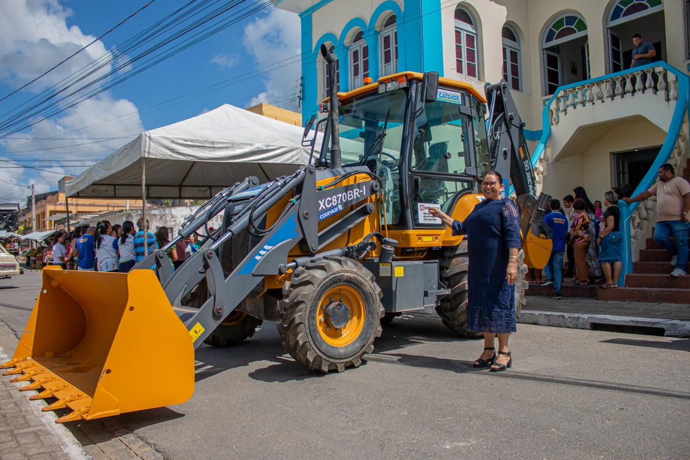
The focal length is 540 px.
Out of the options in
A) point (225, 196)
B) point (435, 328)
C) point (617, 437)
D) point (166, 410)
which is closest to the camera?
point (617, 437)

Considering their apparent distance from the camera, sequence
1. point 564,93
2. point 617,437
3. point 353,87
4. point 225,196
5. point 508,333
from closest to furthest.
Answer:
point 617,437 < point 508,333 < point 225,196 < point 564,93 < point 353,87

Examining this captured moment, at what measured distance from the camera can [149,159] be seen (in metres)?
11.1

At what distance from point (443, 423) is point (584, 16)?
1420 cm

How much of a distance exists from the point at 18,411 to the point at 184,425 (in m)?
1.51

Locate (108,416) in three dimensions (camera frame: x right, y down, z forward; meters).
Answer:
(-1.66, 1.31, 3.82)

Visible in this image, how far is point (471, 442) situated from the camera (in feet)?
11.1

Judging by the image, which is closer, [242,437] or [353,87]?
[242,437]

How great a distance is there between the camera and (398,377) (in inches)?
194

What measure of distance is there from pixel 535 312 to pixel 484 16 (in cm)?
1035

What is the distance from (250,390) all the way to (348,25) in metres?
14.7

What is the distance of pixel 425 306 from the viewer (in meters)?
6.00

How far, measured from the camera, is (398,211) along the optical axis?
623 centimetres

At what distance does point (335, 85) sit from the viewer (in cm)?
571

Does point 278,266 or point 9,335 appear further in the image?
point 9,335

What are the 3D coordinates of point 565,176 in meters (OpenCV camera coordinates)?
(5.81, -1.40, 14.34)

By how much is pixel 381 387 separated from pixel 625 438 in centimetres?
191

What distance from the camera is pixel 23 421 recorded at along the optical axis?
409 centimetres

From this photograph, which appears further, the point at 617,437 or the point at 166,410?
the point at 166,410

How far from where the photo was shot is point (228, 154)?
10695 millimetres

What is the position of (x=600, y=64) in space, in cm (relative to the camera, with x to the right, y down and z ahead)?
(667, -431, 1420)

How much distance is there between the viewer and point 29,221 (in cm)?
6106

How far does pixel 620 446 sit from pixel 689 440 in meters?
0.44
